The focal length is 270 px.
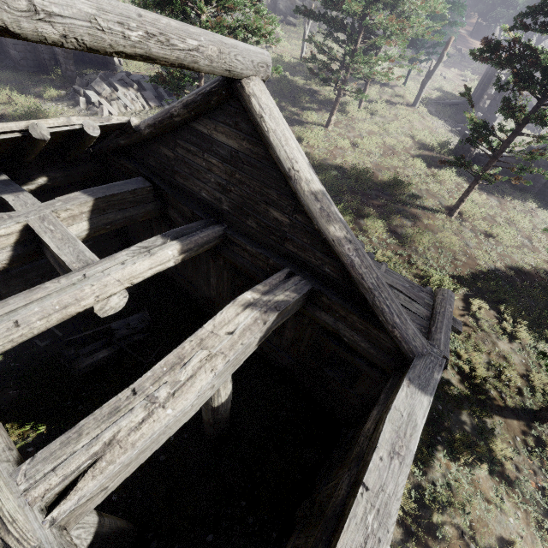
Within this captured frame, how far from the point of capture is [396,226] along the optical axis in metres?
13.4

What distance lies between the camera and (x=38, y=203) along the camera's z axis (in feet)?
16.0

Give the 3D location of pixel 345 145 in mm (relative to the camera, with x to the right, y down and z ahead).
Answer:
(4713, -8439, 18062)

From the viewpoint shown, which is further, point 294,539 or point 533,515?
point 533,515

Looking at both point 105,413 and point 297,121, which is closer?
point 105,413

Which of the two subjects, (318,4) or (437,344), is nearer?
(437,344)

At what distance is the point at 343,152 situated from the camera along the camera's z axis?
1753 centimetres

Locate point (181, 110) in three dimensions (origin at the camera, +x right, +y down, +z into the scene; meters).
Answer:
(-1.62, -2.87, 4.83)

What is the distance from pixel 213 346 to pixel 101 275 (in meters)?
2.05

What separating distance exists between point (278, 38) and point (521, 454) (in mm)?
16539

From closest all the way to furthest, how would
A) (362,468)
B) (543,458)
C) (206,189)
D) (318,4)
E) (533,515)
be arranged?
1. (362,468)
2. (206,189)
3. (533,515)
4. (543,458)
5. (318,4)

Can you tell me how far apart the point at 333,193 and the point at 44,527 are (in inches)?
567

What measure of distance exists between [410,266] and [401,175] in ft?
27.6

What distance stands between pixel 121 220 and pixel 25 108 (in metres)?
17.0

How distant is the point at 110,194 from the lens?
547cm

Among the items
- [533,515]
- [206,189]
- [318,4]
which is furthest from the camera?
[318,4]

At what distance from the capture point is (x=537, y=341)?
1027 cm

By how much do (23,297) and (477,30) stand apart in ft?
282

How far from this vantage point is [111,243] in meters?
9.17

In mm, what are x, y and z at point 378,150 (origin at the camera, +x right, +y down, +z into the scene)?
(7089, -8432, 18672)

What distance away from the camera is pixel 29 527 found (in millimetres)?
2117

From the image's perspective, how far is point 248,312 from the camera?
13.0 ft

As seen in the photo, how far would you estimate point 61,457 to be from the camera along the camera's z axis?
8.13ft
